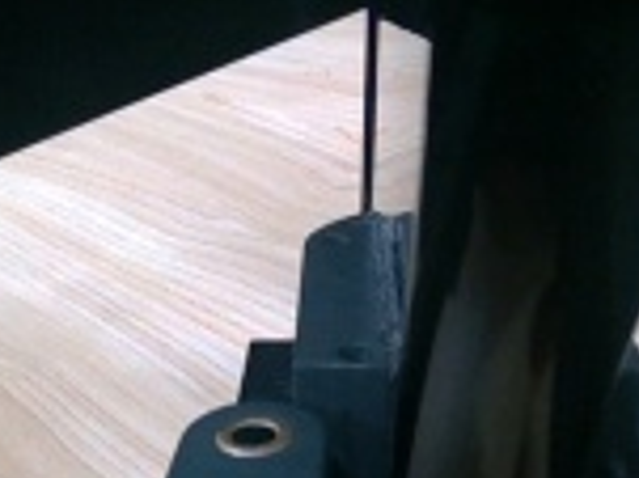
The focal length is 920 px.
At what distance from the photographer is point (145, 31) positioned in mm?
1262

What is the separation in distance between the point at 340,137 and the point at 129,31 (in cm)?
85.8

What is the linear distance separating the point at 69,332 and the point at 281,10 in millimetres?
1135

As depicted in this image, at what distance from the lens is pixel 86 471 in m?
0.268

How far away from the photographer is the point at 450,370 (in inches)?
2.35

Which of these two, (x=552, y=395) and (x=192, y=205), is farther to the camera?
(x=192, y=205)

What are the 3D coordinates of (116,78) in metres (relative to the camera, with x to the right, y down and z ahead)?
(-0.270, -0.214, 1.248)

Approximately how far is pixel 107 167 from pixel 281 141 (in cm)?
9.1

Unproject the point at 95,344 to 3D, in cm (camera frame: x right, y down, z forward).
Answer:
(-7.9, 3.8, 33.0)

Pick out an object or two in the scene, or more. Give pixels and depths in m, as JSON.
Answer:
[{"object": "glossy black plate", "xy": [560, 116], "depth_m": 0.050}]

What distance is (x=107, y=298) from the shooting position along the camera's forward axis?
35.8cm

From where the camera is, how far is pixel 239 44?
1.375 metres

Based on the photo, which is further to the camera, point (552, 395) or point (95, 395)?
point (95, 395)

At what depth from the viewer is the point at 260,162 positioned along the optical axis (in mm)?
449

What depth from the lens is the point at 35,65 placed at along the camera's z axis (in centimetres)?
116.6

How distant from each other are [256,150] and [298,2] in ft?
3.324

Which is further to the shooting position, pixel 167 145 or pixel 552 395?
pixel 167 145

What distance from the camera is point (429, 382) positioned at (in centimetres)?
6.1
